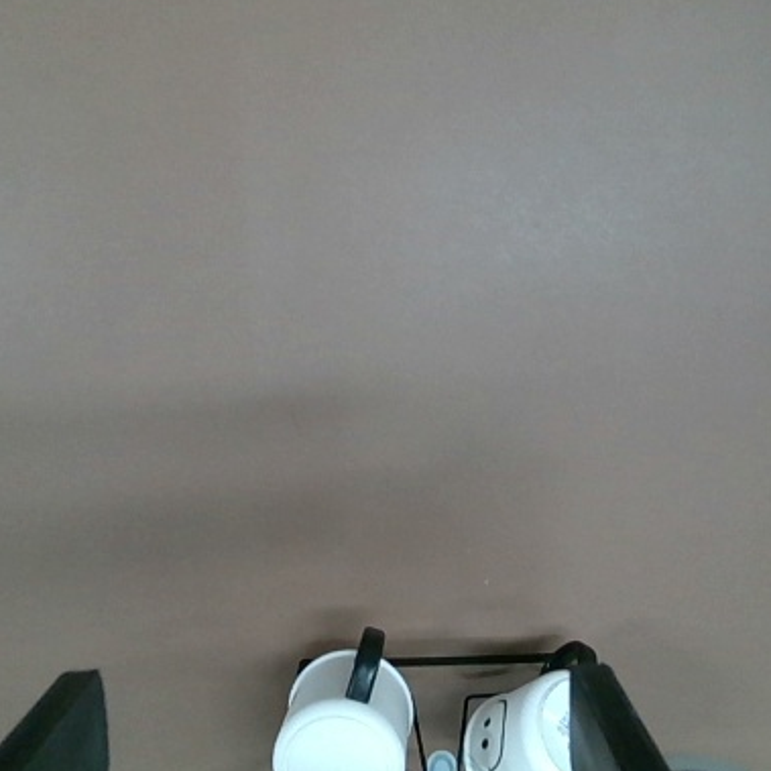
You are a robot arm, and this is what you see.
How far to go forward till I'm level with the cup at x=338, y=751 (centimeters)? -> 33.0 centimeters ahead.
In the gripper's own coordinates, how far up or down is the cup at x=338, y=751 from its approach axis (centimeters)? -> Estimate: 21.6 centimeters down.
Where does the cup at x=338, y=751 sit laterally compared with the fingertips (centimeters)? -> Should be 2.1 centimeters to the left.
